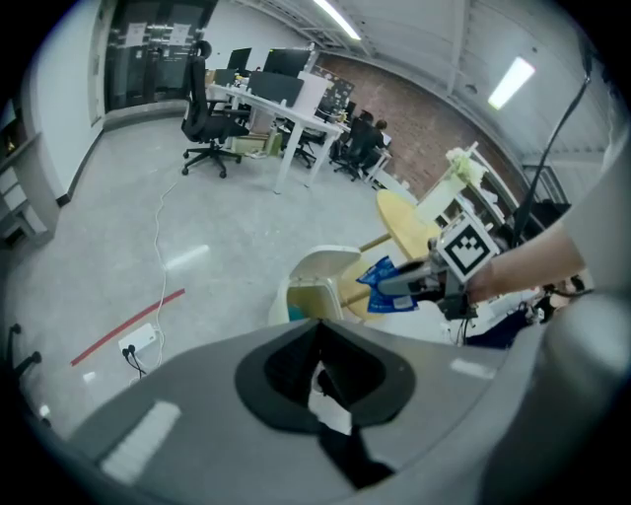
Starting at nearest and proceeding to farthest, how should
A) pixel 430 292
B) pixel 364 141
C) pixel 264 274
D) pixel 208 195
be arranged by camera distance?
pixel 430 292
pixel 264 274
pixel 208 195
pixel 364 141

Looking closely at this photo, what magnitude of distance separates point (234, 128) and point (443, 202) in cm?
165.9

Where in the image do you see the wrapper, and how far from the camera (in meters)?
[381,302], 0.259 meters

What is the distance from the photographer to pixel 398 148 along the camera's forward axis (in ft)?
9.303

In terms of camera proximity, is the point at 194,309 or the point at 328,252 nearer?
the point at 328,252

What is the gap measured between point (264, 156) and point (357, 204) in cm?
149.2

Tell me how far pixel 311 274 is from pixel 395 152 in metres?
3.806

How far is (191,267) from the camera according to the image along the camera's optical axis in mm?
707

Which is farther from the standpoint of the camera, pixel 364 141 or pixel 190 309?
pixel 364 141

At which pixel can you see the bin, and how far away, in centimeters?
[314,286], 56.0 centimeters

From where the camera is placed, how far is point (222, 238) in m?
0.906

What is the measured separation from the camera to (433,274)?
196 mm

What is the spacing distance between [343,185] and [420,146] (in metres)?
2.243

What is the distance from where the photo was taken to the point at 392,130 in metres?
2.727

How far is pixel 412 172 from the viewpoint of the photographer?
113.75 inches

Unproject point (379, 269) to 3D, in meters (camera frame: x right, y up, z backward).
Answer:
(0.122, -0.046, -0.276)

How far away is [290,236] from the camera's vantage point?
1180 millimetres

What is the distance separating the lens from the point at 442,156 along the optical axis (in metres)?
2.368

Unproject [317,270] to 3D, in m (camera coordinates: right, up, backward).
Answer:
(0.004, -0.081, -0.487)
